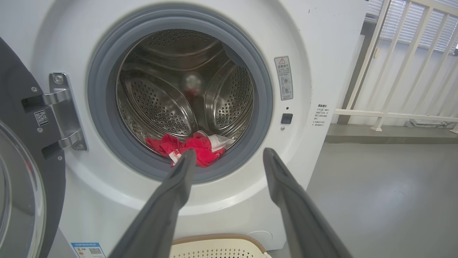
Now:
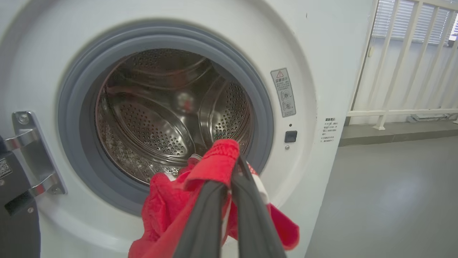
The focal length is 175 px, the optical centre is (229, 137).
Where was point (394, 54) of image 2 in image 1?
[399, 58]
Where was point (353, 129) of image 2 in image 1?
[351, 127]
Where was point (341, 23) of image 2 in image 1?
[338, 20]
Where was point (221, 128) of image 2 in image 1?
[224, 112]
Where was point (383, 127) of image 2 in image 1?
[380, 129]
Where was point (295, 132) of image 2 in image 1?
[290, 115]
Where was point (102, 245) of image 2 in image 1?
[115, 199]
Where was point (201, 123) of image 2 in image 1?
[206, 105]
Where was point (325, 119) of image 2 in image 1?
[318, 105]
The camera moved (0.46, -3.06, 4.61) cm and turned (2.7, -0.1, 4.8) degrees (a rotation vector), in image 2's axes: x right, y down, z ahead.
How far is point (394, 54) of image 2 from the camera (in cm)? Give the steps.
Match in image 1: (399, 58)
Lens distortion: too large to triangulate
Estimated depth ≈ 137.5 cm
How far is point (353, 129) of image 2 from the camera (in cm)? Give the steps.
Match in image 1: (351, 127)
Lens distortion: small
With the camera's turn undone = (351, 127) rotated by (-2.7, 0.1, -4.8) degrees = (350, 125)
Shift in y = 125 − 129 = -4 px, too small to triangulate
Estimated depth ≈ 151.9 cm
